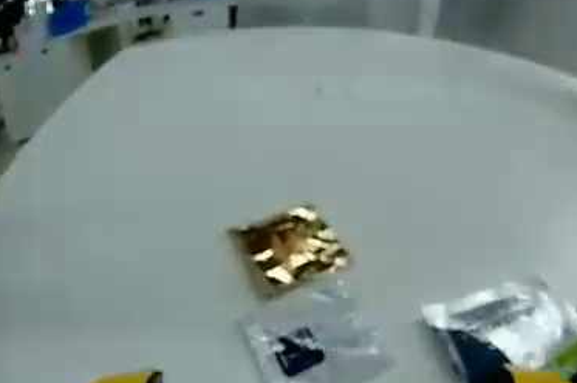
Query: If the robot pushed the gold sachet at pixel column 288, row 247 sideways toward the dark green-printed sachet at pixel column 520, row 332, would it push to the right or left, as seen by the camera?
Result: Right
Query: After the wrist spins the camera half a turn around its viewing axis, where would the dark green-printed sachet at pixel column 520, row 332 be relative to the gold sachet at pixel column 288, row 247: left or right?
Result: Left
